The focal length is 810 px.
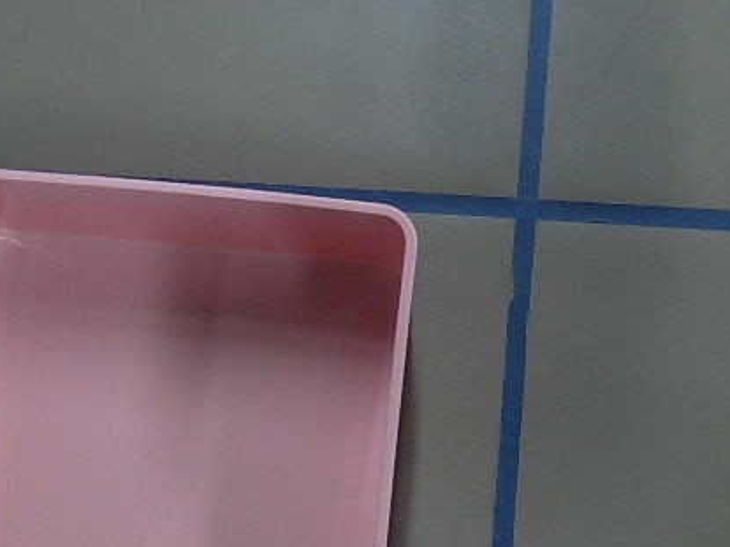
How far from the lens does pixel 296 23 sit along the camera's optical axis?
430mm

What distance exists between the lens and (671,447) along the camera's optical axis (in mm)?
385

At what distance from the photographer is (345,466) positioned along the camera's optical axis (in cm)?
39.9

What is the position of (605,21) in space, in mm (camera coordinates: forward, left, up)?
(411, -121, 126)

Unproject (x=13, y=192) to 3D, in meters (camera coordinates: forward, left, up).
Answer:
(0.356, 0.152, 0.035)

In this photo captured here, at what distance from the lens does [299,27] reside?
1.408 feet

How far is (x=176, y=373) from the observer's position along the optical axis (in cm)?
41.3

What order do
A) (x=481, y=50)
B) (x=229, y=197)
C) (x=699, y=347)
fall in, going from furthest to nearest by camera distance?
(x=481, y=50)
(x=699, y=347)
(x=229, y=197)

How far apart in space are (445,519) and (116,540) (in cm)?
16.6

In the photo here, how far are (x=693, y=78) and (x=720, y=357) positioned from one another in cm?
13.8

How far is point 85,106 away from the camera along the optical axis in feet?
1.435

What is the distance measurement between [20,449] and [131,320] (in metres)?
0.088

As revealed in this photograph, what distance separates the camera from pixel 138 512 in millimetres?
407

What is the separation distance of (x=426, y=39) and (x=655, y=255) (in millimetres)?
158

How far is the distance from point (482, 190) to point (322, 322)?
10.4 centimetres

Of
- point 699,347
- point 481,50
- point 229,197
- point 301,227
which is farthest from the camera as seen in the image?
point 481,50

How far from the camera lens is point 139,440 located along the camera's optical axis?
0.411 metres

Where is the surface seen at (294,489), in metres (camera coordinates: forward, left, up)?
(0.400, 0.035, -0.107)

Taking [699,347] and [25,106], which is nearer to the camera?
[699,347]

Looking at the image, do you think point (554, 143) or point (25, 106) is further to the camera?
point (25, 106)

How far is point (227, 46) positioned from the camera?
432 millimetres

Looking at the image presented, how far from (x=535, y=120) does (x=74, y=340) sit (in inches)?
10.26

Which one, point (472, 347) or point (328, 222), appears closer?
point (328, 222)
